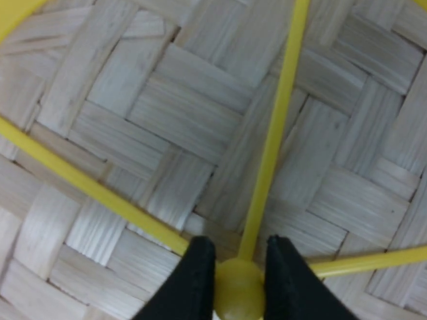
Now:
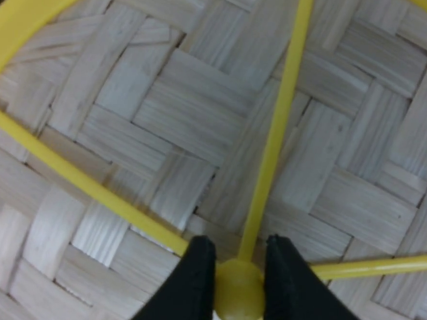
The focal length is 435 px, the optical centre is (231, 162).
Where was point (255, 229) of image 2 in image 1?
moved
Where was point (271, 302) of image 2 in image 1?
on the gripper
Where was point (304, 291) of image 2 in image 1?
on the gripper
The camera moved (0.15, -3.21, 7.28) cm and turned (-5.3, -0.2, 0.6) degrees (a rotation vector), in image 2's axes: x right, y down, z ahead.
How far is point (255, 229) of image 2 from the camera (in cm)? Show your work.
In image 1: it moved, so can't triangulate
Estimated depth: about 12.2 cm
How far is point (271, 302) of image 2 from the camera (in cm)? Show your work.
In image 1: it moves with the camera, so can't triangulate
Estimated depth: about 10.4 cm
